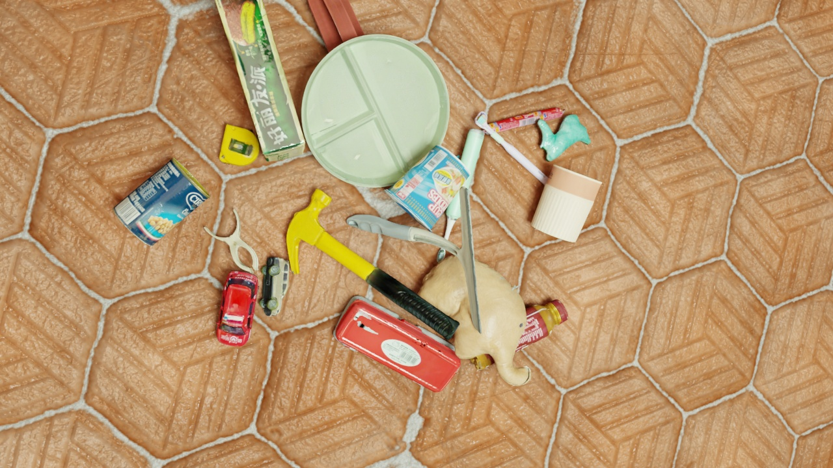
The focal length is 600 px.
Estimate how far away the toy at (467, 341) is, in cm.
92.4
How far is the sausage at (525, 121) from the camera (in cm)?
99.2
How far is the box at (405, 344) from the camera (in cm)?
95.4
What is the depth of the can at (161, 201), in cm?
85.2
